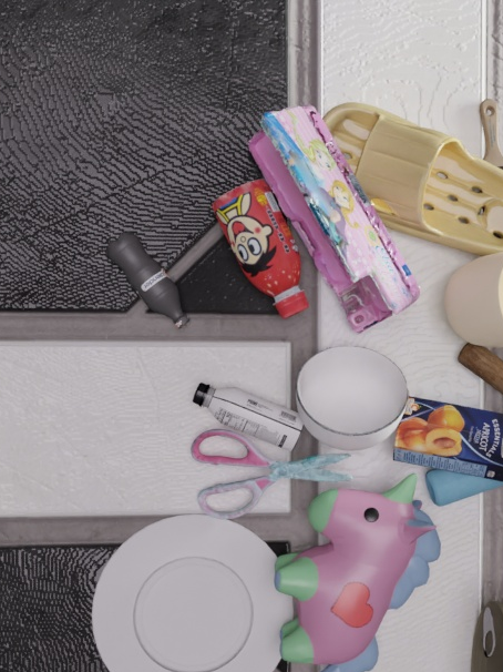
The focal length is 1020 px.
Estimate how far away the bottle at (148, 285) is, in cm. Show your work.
Edges: (116, 237), (184, 325)
Real size parallel to the image plane ~ 11.3 cm
Apparent size = sqrt((184 - 116)**2 + (325 - 237)**2) = 111 px
Depth = focal length * real size / apparent size = 1020 * 11.3 / 111 = 103.8 cm
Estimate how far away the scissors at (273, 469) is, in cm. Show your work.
Edges: (191, 447), (350, 479)
Real size parallel to the image plane ~ 16.6 cm
Apparent size = sqrt((350 - 191)**2 + (479 - 447)**2) = 162 px
Depth = focal length * real size / apparent size = 1020 * 16.6 / 162 = 104.5 cm
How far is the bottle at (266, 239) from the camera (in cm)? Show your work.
Edges: (236, 187), (297, 313)
Real size parallel to the image plane ~ 14.3 cm
Apparent size = sqrt((297 - 236)**2 + (313 - 187)**2) = 140 px
Depth = focal length * real size / apparent size = 1020 * 14.3 / 140 = 104.2 cm
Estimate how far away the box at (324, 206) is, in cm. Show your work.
Edges: (271, 111), (390, 315)
Real size parallel to the image plane ~ 23.4 cm
Apparent size = sqrt((390 - 271)**2 + (315 - 111)**2) = 236 px
Depth = focal length * real size / apparent size = 1020 * 23.4 / 236 = 101.1 cm
